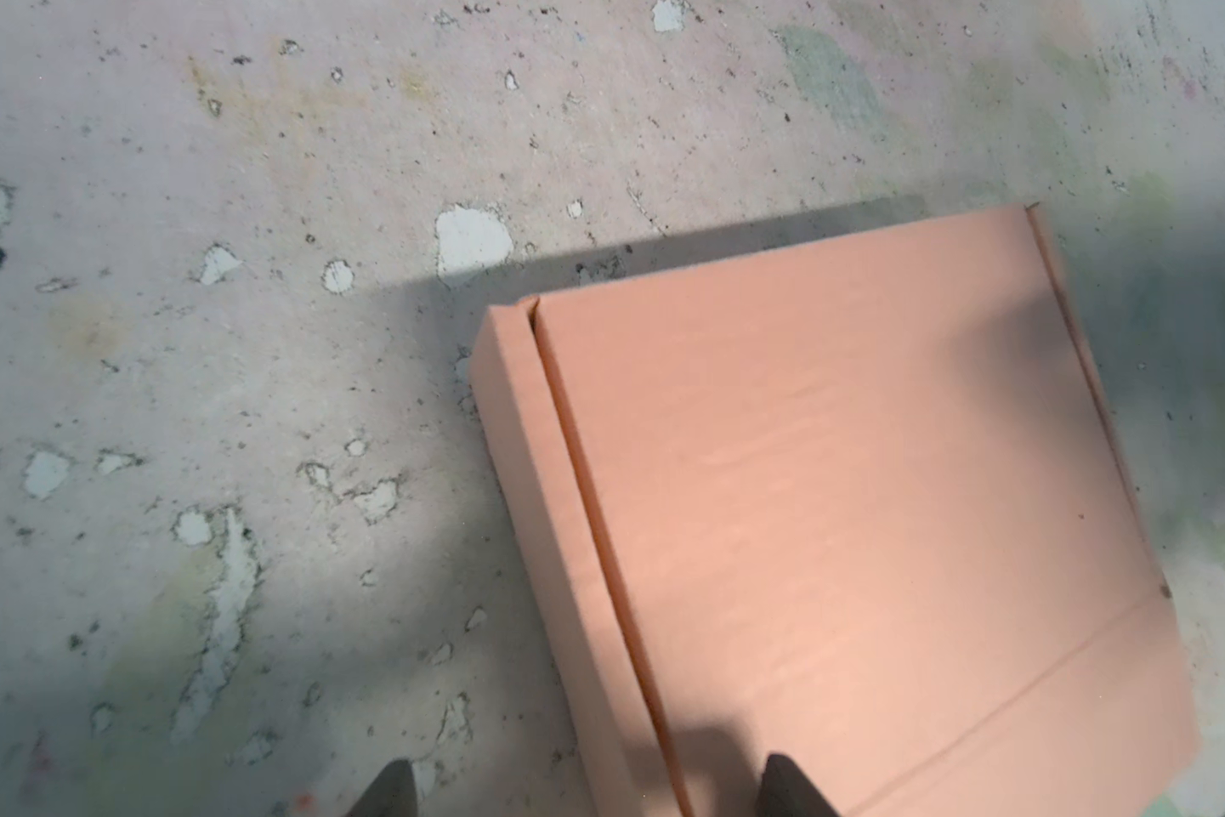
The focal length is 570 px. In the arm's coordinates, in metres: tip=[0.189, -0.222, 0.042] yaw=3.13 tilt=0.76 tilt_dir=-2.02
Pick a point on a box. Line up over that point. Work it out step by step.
Box: at (811, 472)
Going straight down, the gripper lands at: (517, 734)
Offset right in the image ≈ 0.045 m
Offset up in the image ≈ 0.050 m
Image right, in the arm's axes = (cos(yaw), sin(yaw)) = (cos(3.13), sin(3.13)) = (-1.000, 0.012)
Image up, in the arm's axes = (-sin(yaw), cos(yaw)) = (-0.012, -1.000)
Move = offset right × image right + offset up × image up = 0.045 × (-1.000, 0.012) + 0.050 × (-0.012, -1.000) = (-0.046, -0.049) m
New position = tip + move = (0.189, -0.222) + (-0.046, -0.049) = (0.143, -0.271) m
Distance to move = √((-0.046)² + (-0.049)²) = 0.067 m
Lined up to begin with (within 0.02 m)? 0.067 ≥ 0.02, so no
